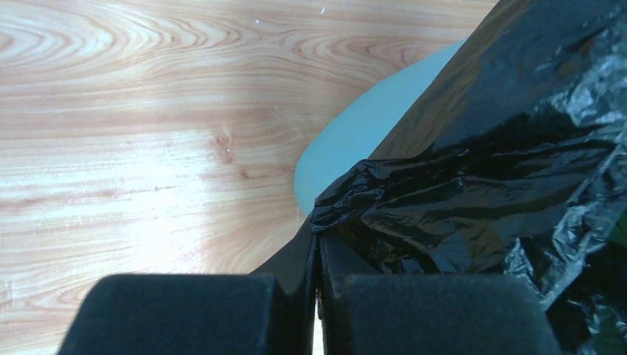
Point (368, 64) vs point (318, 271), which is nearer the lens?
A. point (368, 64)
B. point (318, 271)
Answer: B. point (318, 271)
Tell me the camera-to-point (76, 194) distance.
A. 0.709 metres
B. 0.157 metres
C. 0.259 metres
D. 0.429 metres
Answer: C. 0.259 metres
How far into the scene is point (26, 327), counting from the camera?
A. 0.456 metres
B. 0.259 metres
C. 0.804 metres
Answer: B. 0.259 metres
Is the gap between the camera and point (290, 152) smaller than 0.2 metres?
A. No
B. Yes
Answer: A. No
